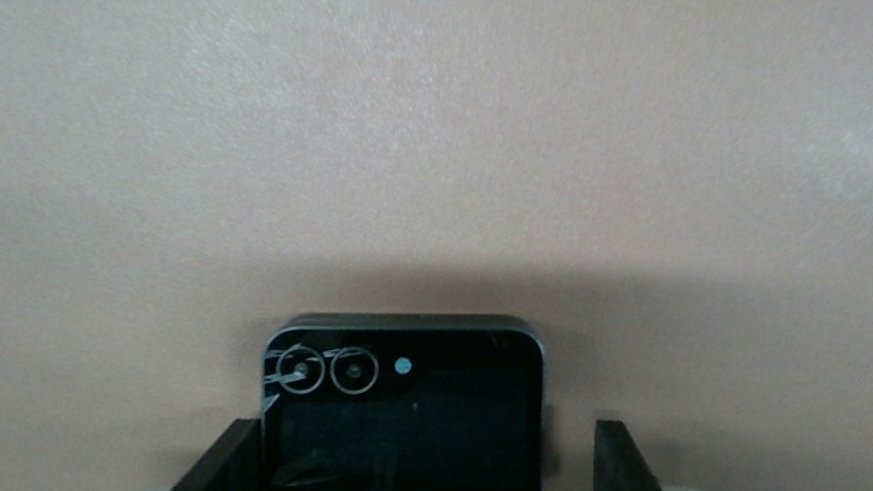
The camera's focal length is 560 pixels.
From the end effector fingertips to the small squarish black phone located at (405, 439) it is 3.0 cm.
